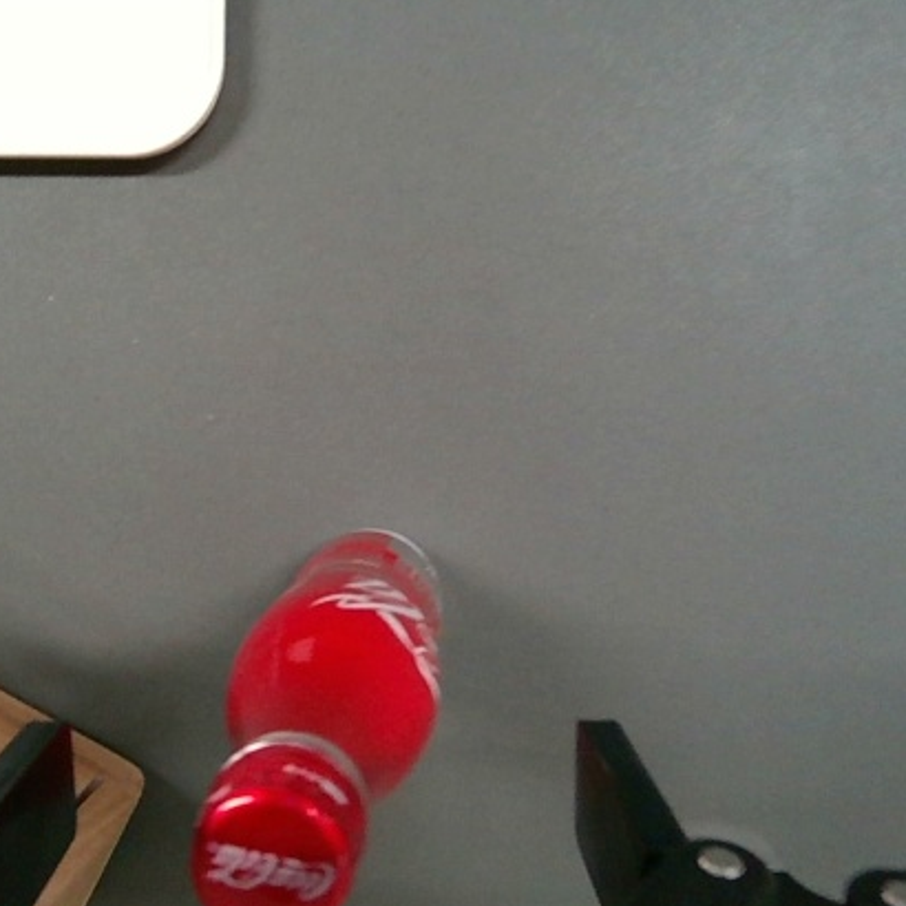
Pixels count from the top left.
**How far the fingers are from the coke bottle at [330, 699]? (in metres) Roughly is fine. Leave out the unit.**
0.03

